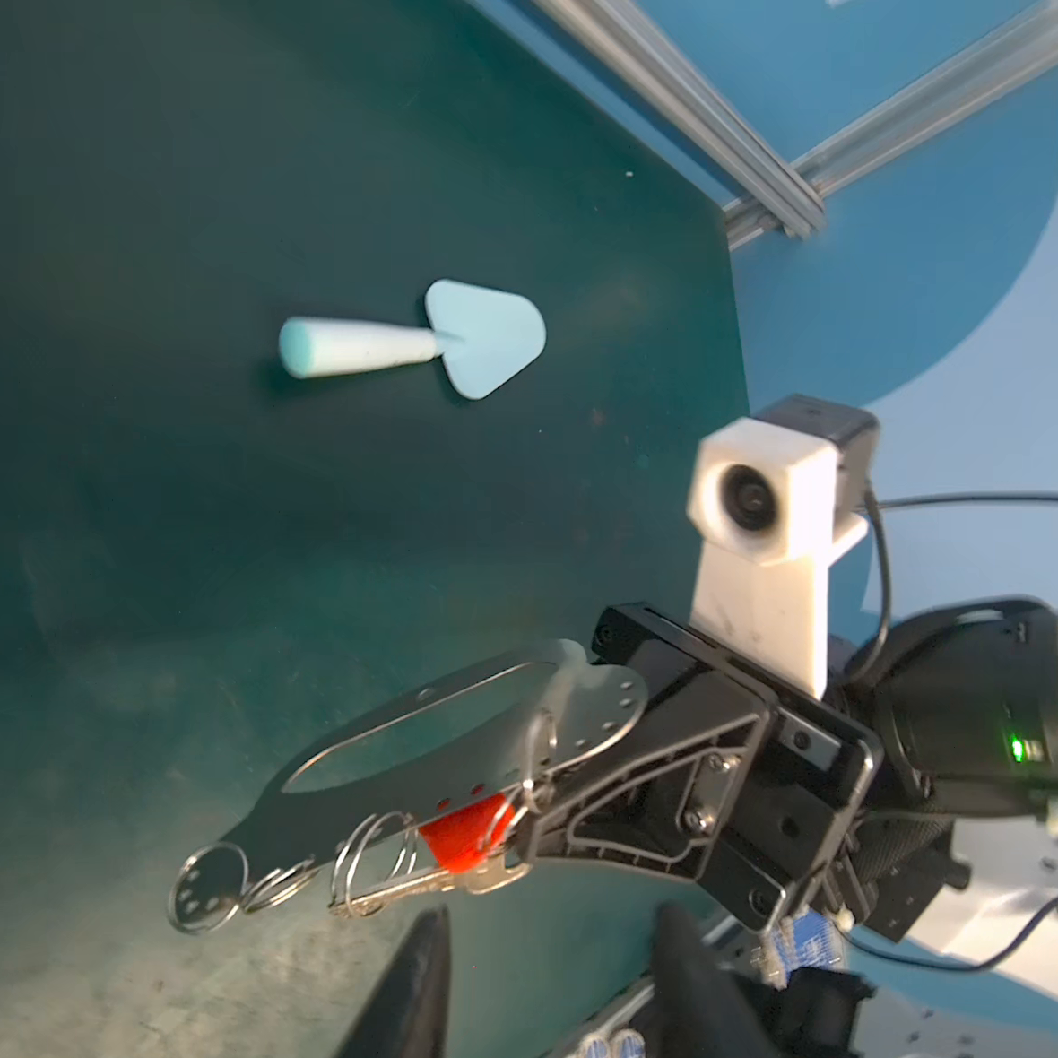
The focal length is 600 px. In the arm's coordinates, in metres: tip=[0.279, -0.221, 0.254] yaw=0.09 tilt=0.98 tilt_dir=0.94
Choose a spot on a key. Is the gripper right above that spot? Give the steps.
Key: pixel (439, 885)
Spot straight below the gripper: (304, 854)
Gap right in the image ≈ 0.026 m
Gap up in the image ≈ -0.008 m
Image right, in the arm's axes = (cos(yaw), sin(yaw)) = (cos(0.09), sin(0.09)) = (0.996, 0.090)
Image up, in the arm's axes = (-sin(yaw), cos(yaw)) = (-0.090, 0.996)
Move = gap right * image right + gap up * image up = 0.026 * (0.996, 0.090) + (-0.008) * (-0.090, 0.996) = (0.027, -0.006) m
Target = tip + move = (0.279, -0.221) + (0.027, -0.006) = (0.306, -0.227) m
Length of the move = sqrt(0.027^2 + (-0.006)^2) = 0.028 m
Lined up (within 0.02 m)? 0.028 >= 0.02, so no
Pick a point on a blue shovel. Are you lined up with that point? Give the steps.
Blue shovel: pixel (485, 340)
Spot straight below the gripper: (304, 854)
Gap right in the image ≈ 0.162 m
Gap up in the image ≈ 0.268 m
Image right, in the arm's axes = (cos(yaw), sin(yaw)) = (cos(0.09), sin(0.09)) = (0.996, 0.090)
Image up, in the arm's axes = (-sin(yaw), cos(yaw)) = (-0.090, 0.996)
Move = gap right * image right + gap up * image up = 0.162 * (0.996, 0.090) + 0.268 * (-0.090, 0.996) = (0.137, 0.282) m
Target = tip + move = (0.279, -0.221) + (0.137, 0.282) = (0.416, 0.061) m
Length of the move = sqrt(0.137^2 + 0.282^2) = 0.314 m
Lined up (within 0.02 m)? 0.314 >= 0.02, so no
